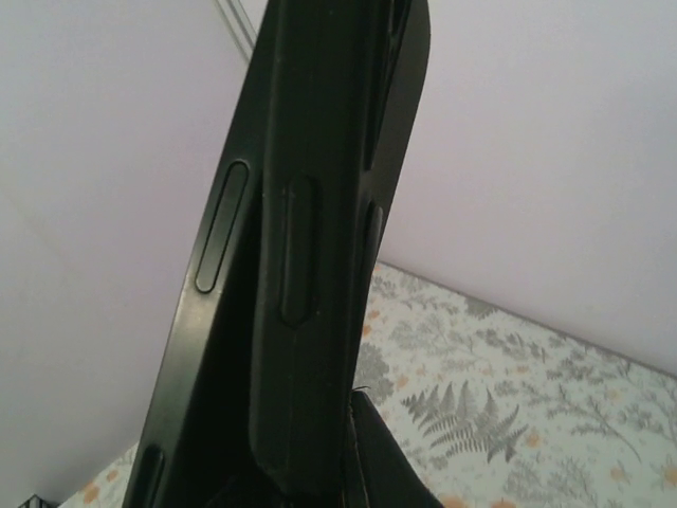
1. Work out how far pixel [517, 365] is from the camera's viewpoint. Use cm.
56.7 cm
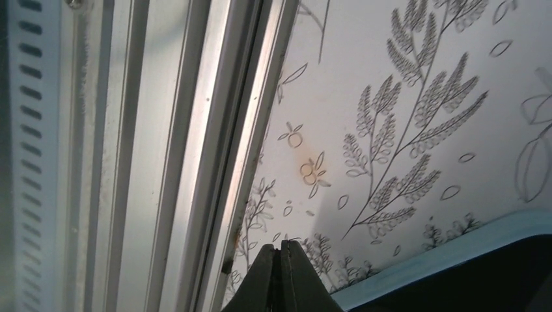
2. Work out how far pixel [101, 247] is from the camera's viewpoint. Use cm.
16.0 cm
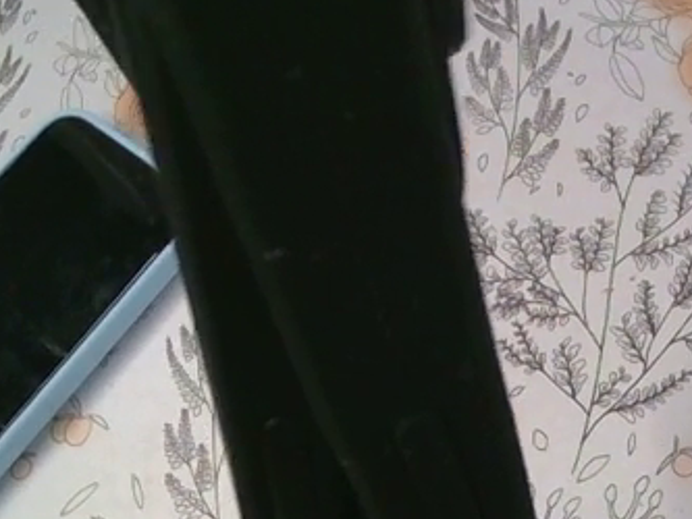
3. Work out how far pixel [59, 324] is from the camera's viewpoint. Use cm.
30.0 cm
